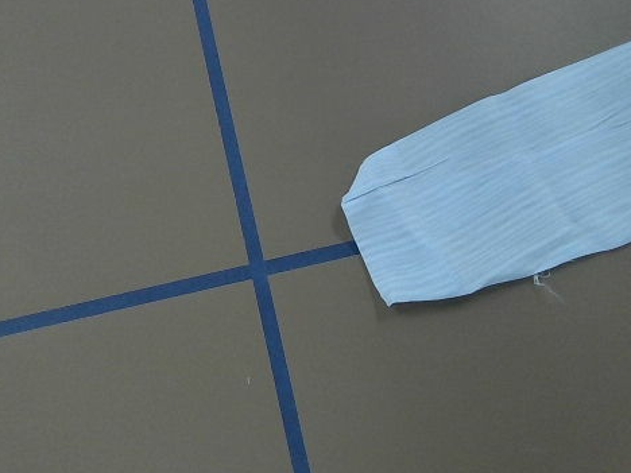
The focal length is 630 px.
| the cuff near x=459, y=233–the spot at x=573, y=396 distance | 12 cm |
| the cuff near x=459, y=233 depth (from camera) | 42 cm |
| the spot at x=240, y=187 depth estimate | 42 cm |
| 3D dist the spot at x=405, y=418 to the spot at x=148, y=221 | 21 cm |
| the spot at x=573, y=396 distance from viewpoint | 40 cm |
